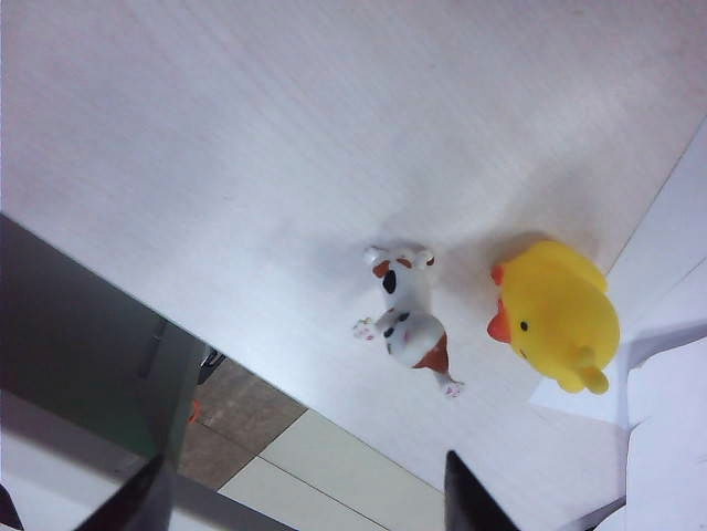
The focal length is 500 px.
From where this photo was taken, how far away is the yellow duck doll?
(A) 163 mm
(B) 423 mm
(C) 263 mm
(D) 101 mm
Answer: A
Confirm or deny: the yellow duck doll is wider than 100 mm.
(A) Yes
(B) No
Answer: B
